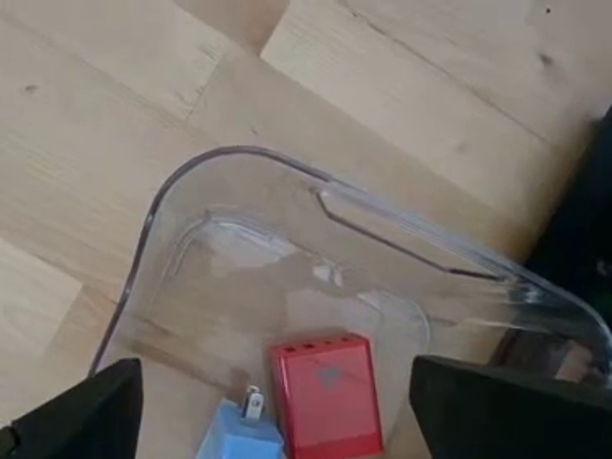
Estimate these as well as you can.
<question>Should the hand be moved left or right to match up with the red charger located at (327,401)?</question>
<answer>Right.</answer>
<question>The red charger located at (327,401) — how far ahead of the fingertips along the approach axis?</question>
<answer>12.5 centimeters.</answer>
